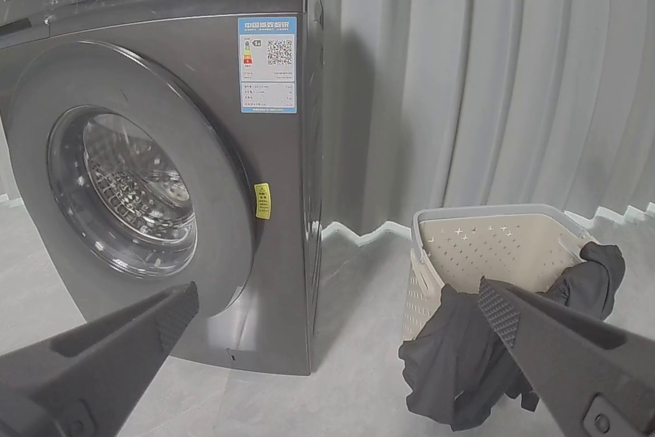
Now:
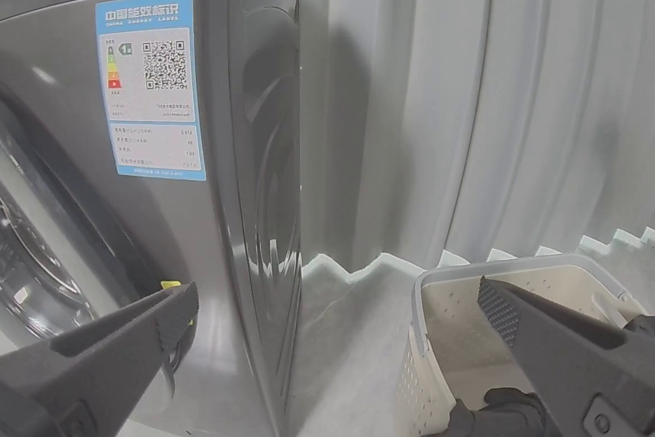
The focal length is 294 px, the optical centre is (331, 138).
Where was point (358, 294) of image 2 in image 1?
[367, 254]
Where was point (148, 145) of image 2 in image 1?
[265, 94]
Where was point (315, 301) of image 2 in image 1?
[331, 261]
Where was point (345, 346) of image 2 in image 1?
[358, 294]
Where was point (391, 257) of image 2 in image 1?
[395, 224]
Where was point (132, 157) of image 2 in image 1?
[254, 101]
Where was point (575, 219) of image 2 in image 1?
[556, 193]
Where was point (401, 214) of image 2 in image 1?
[402, 187]
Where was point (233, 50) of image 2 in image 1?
[308, 46]
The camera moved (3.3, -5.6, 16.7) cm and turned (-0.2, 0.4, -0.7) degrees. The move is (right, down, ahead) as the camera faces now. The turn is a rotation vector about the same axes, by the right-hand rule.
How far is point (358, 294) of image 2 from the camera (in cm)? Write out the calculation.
Match in image 1: (367, 254)
Lens distortion: too large to triangulate
Estimated depth ≈ 79.2 cm
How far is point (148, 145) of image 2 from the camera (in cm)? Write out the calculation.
Match in image 1: (265, 94)
Lens distortion: too large to triangulate
Estimated depth ≈ 16.2 cm
